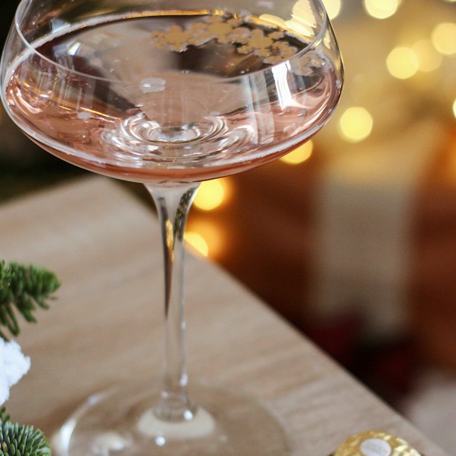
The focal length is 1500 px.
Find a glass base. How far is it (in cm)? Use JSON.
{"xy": [174, 453], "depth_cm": 48.1}
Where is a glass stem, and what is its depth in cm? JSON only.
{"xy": [173, 298], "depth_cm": 46.9}
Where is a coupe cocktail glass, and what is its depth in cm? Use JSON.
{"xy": [171, 132], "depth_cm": 42.7}
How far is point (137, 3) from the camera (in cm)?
46.8
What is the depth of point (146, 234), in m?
0.583
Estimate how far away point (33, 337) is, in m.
0.521
